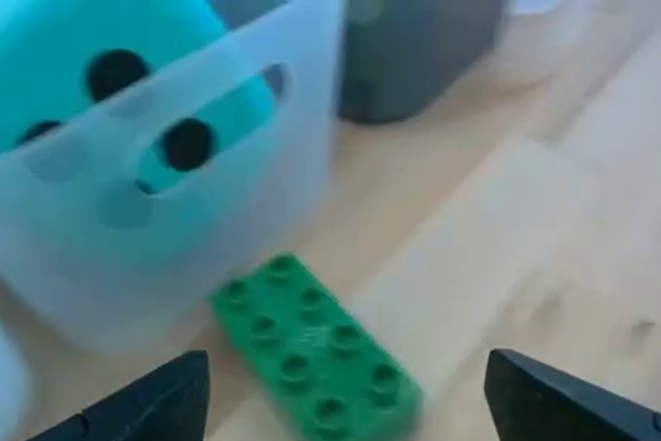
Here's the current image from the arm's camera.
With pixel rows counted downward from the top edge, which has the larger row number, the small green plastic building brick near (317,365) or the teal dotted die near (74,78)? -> the small green plastic building brick
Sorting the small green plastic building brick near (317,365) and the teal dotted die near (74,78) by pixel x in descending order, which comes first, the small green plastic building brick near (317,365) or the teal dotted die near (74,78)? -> the small green plastic building brick
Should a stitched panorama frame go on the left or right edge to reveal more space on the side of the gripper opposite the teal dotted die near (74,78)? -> right
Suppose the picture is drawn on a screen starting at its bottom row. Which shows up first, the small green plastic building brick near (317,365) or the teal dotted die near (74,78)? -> the small green plastic building brick
